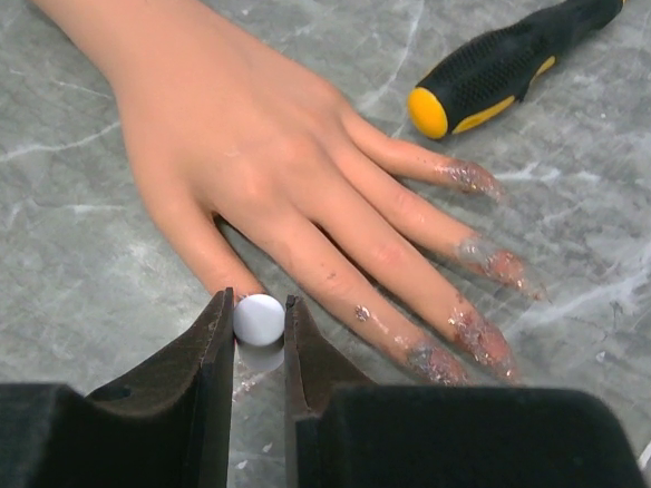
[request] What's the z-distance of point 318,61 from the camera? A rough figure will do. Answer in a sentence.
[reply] I'd estimate 21 cm.
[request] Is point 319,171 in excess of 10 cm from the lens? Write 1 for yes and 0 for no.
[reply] 1
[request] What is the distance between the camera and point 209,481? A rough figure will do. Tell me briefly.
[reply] About 8 cm from the camera.
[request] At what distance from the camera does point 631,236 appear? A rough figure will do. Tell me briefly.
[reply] Roughly 20 cm from the viewpoint.
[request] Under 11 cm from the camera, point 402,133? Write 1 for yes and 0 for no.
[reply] 0
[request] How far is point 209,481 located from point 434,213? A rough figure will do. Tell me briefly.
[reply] Roughly 12 cm.
